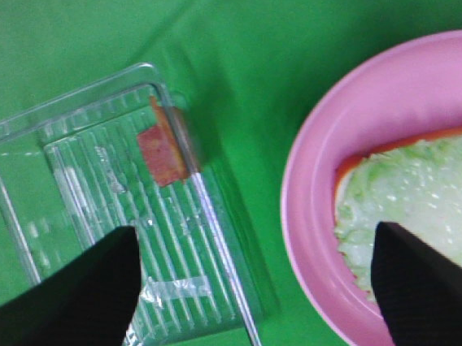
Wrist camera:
Is the plate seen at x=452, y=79 less than 10cm away from the gripper tips or not? (yes/no) Answer: no
